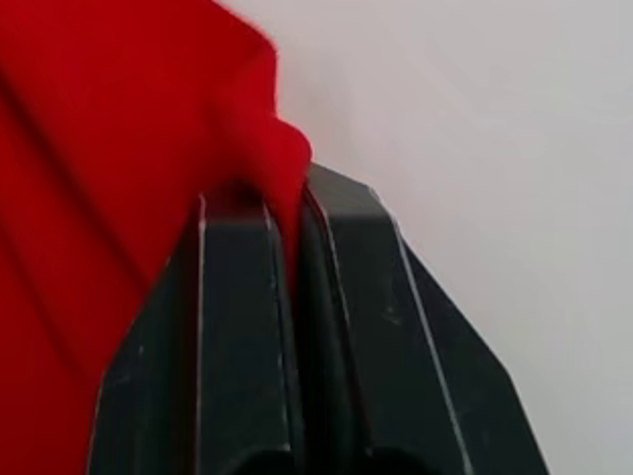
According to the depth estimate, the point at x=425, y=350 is 6.4 cm from the camera.
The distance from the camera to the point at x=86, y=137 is 10.2 cm.
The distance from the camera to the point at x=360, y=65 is 12.4 cm.
